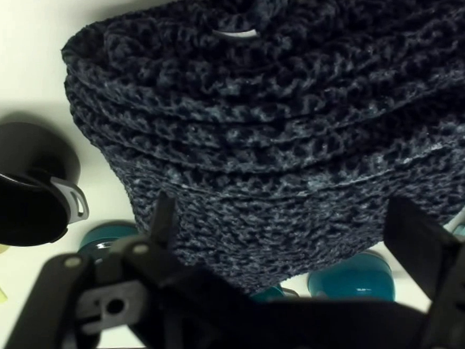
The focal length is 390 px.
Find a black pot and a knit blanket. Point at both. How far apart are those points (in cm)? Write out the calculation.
Black pot: pixel (12, 198), depth ≈ 41.8 cm
Knit blanket: pixel (323, 113), depth ≈ 24.8 cm
Difference across the image ≈ 29.0 cm
Depth difference = 41.8 − 24.8 = 17.0 cm
Straight-line distance = √(difference across the image² + depth difference²) = √(29.0² + 17.0²) = 33.6 cm
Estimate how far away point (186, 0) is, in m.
0.314
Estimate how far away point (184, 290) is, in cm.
9.0
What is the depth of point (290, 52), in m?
0.261
